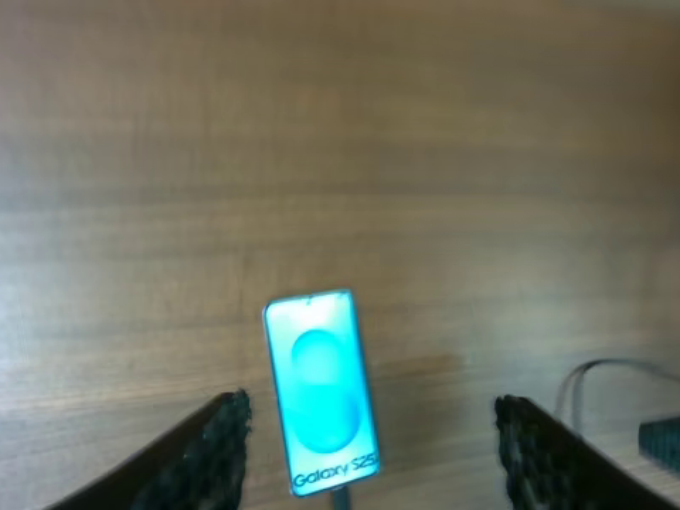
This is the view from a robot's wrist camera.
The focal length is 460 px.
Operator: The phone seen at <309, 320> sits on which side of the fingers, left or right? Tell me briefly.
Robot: For the phone, it's left.
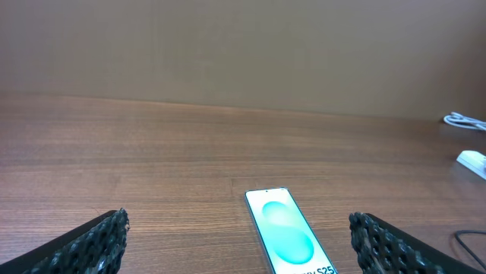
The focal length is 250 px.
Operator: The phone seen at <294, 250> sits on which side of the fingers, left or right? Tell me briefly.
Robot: For the phone seen at <294, 250>, it's right.
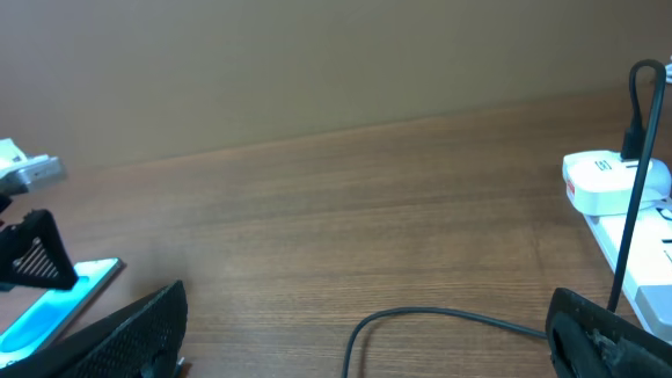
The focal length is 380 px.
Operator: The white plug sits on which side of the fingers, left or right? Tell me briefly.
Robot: For the white plug, it's right.
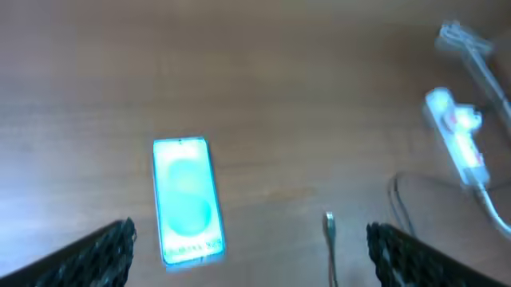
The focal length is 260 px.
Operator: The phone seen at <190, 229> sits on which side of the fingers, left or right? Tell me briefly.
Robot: For the phone, it's left.
